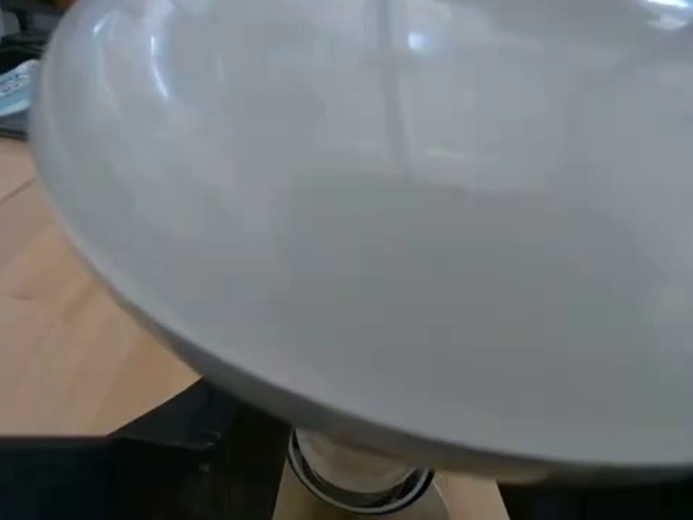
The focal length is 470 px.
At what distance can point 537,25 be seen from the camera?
9.1 centimetres

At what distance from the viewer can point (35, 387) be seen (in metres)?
0.20

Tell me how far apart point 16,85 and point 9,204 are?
198 millimetres

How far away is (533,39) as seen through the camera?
0.09 metres

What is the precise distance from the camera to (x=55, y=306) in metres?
0.24

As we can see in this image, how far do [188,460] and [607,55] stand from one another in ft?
0.32

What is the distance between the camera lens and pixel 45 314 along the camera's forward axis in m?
0.23

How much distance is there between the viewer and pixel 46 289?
246 mm

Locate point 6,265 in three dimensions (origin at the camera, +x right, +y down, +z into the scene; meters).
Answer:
(-0.189, 0.003, 0.255)

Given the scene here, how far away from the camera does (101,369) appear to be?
21.4 cm

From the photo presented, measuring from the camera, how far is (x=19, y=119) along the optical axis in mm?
380

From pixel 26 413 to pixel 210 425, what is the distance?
0.18 m

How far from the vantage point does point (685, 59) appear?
0.295 feet

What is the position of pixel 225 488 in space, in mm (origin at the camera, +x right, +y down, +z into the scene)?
(-16, 30, 61)

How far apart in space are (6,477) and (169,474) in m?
0.01

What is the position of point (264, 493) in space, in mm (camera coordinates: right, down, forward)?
(-14, 40, 79)

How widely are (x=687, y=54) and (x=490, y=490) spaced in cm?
17.0
